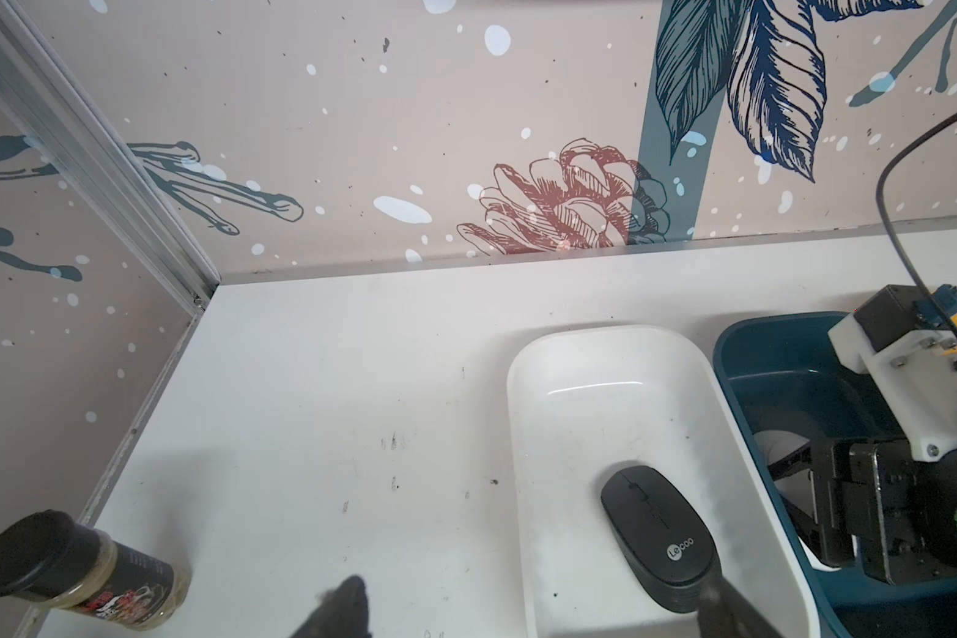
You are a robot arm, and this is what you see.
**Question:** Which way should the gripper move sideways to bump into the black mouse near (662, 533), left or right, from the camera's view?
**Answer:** right

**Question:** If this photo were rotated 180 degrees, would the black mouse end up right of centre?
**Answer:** no

